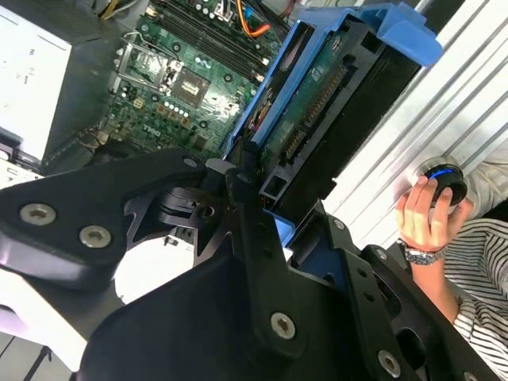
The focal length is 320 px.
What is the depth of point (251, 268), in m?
0.07
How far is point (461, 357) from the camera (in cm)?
8.2
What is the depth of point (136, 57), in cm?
40.5
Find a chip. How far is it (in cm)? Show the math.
Location: (191, 86)
Opposite edges: (176, 80), (204, 95)
Span in pixels = √((204 - 176)² + (95 - 80)²) = 32 px
True span ≈ 4.1 cm
Depth = focal length · true span / span in pixels = 320 · 4.1 / 32 = 41.0 cm
